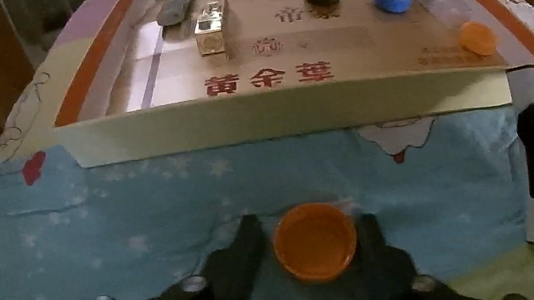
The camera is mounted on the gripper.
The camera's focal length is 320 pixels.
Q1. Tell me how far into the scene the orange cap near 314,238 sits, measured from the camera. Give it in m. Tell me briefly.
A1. The estimated depth of the orange cap near 314,238 from the camera is 0.115 m.

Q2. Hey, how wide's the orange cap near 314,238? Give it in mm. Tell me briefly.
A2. The span of the orange cap near 314,238 from edge to edge is 30 mm.

